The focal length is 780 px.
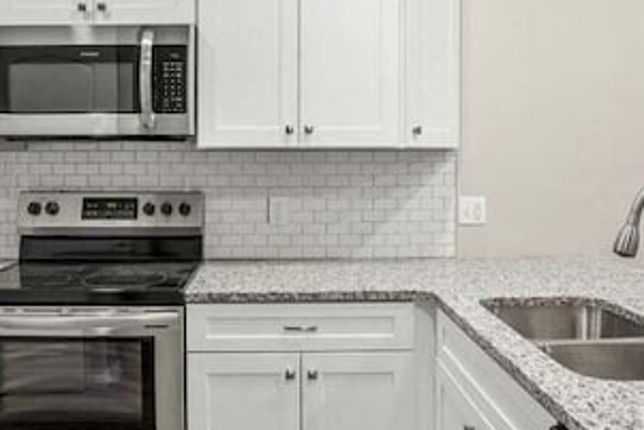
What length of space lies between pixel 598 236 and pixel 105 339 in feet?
6.91

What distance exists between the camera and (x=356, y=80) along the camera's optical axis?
2978 millimetres

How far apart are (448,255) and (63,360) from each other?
64.5 inches

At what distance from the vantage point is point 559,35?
336 centimetres

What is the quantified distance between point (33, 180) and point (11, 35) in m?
0.65

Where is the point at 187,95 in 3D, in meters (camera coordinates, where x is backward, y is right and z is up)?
(-2.91, -0.51, 0.45)

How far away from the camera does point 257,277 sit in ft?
9.70

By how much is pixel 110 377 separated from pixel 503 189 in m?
1.79

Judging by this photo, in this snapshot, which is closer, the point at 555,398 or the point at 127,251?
the point at 555,398

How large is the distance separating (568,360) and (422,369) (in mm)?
715

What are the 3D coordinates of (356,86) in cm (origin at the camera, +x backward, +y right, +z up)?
(-298, 13, 50)

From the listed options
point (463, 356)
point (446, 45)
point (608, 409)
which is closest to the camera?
point (608, 409)

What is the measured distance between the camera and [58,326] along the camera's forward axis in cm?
263

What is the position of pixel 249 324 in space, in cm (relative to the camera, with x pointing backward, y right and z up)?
(-272, -25, -37)

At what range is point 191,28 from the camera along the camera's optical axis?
290cm

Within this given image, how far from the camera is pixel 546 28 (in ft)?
11.0

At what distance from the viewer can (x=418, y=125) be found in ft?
10.0

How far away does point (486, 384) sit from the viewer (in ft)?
6.86

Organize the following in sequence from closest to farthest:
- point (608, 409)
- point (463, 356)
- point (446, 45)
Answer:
point (608, 409) → point (463, 356) → point (446, 45)

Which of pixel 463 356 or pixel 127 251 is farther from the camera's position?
pixel 127 251

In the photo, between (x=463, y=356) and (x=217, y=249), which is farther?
(x=217, y=249)

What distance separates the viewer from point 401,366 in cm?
277

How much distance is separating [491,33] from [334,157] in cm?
86
